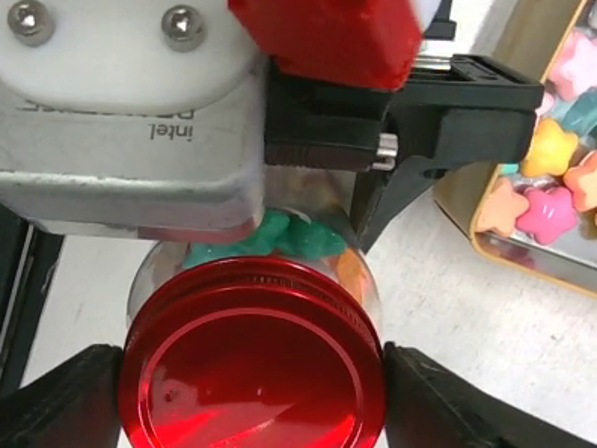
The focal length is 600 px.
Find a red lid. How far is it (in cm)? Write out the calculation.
Position in the image: (251, 385)
Opposite edges: (121, 383), (383, 383)
Apparent span = 383 − 121 = 262 px
True span ≈ 5.9 cm
Distance = focal length × true span ÷ apparent span = 600 × 5.9 ÷ 262 = 13.5 cm
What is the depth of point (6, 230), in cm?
25.9
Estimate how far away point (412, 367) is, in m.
0.129
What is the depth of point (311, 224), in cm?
18.4
